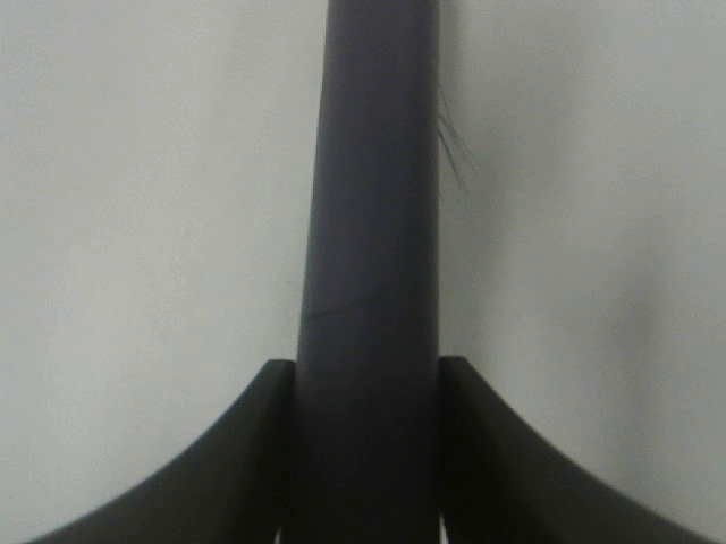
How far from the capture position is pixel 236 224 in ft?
0.840

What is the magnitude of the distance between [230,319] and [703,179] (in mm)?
235

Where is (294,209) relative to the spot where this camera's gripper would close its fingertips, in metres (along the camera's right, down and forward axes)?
(-0.032, -0.051, 0.138)

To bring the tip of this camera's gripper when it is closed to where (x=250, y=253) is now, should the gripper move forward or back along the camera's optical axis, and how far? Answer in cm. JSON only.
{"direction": "forward", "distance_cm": 13.7}

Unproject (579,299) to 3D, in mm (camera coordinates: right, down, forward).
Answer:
(104, 23, 275)

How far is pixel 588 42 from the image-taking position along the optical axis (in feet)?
0.877

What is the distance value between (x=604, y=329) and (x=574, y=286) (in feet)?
0.086

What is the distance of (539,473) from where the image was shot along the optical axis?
0.076 m

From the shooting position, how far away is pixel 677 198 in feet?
0.907

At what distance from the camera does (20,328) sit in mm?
250

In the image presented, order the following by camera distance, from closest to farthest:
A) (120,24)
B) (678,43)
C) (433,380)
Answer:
(433,380) < (120,24) < (678,43)

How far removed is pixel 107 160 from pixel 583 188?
218mm

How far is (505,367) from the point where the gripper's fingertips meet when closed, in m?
0.169

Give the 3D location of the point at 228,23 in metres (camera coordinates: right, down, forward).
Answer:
(-0.059, -0.100, 0.250)

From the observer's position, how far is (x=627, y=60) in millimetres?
270

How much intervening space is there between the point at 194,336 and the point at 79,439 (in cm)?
6.8

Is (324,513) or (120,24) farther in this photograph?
(120,24)

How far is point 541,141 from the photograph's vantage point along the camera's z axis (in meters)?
0.268

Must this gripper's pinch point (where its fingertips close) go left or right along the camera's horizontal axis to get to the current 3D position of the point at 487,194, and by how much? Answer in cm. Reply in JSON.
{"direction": "right", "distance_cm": 5.8}

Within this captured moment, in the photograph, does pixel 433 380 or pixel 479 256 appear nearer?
pixel 433 380

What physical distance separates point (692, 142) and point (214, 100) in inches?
8.87

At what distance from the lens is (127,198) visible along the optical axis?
0.251m

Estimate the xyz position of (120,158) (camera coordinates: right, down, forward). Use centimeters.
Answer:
(-10.6, -4.1, 24.9)

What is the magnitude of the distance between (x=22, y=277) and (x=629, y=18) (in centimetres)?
29.8

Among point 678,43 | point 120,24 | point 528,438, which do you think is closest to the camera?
point 528,438

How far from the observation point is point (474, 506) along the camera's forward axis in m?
0.088

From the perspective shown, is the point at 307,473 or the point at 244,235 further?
the point at 244,235
